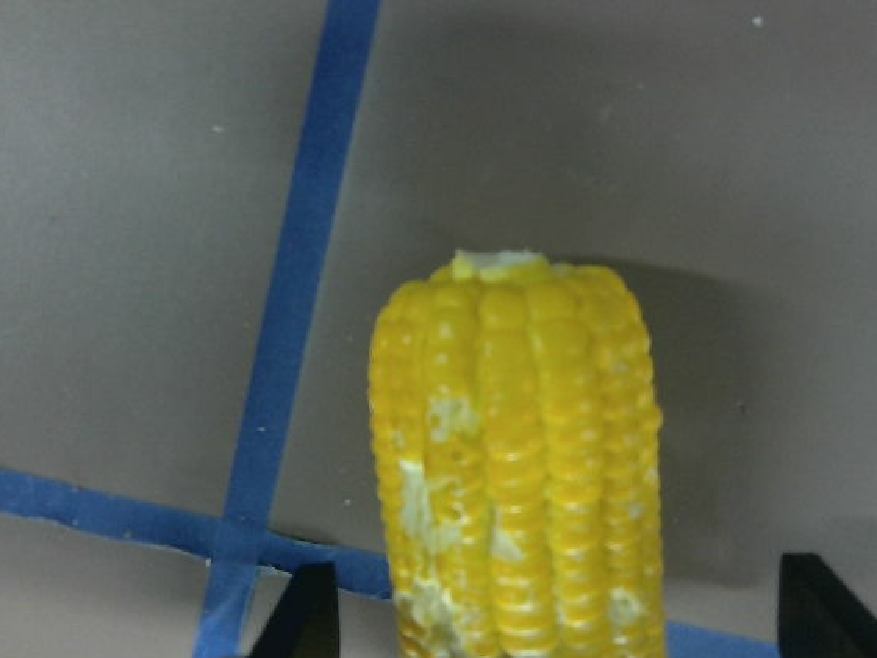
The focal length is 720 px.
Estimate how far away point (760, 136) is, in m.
0.15
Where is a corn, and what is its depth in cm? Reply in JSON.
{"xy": [515, 413], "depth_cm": 10.8}
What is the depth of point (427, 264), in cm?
15.2
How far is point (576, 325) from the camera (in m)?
0.11
